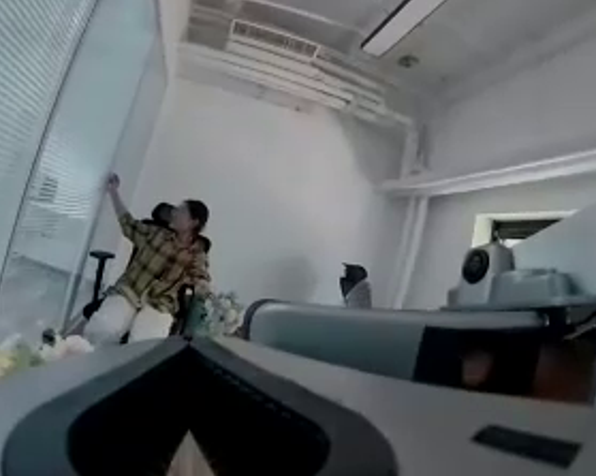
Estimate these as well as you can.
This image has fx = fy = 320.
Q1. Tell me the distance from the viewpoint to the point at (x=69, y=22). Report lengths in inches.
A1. about 29.0in

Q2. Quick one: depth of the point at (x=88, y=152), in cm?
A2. about 130.2cm

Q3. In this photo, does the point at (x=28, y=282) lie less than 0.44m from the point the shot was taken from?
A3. nope

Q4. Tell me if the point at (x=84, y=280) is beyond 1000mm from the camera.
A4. yep

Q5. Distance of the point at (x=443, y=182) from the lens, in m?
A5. about 3.199m

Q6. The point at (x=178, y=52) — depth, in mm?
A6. about 2820mm

